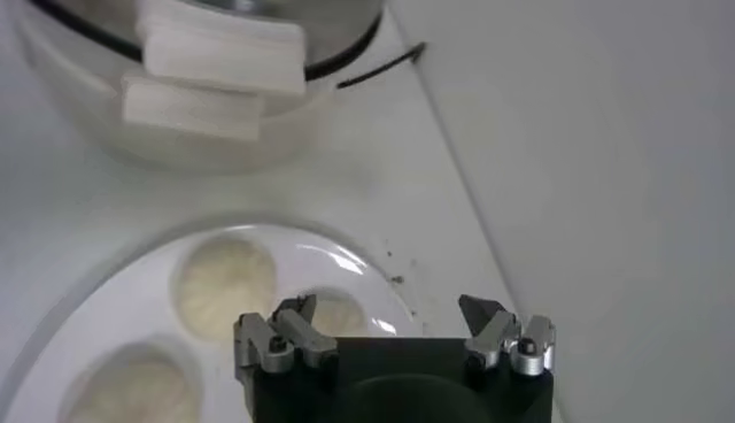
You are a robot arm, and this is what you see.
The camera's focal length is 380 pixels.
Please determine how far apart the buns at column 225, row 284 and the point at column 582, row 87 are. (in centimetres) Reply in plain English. Straight-line distance, the buns at column 225, row 284 to the point at column 582, row 87: 38.3 cm.
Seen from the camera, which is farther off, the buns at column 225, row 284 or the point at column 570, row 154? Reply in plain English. Ranking the buns at column 225, row 284 and the point at column 570, row 154 by depth, the farther comes out as the point at column 570, row 154.
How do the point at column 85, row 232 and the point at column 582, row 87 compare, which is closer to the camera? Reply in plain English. Looking at the point at column 85, row 232 and the point at column 582, row 87, what sits nearer the lens is the point at column 85, row 232.
